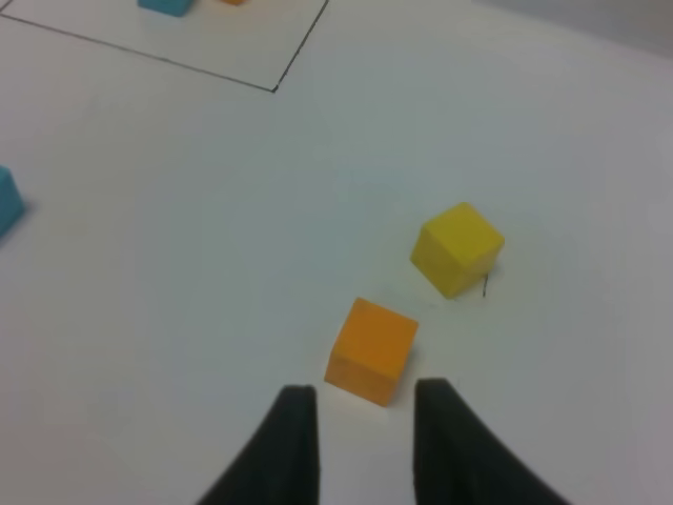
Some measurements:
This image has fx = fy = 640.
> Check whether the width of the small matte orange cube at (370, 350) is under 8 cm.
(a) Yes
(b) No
a
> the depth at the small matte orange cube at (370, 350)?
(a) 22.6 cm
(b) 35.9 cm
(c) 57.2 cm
b
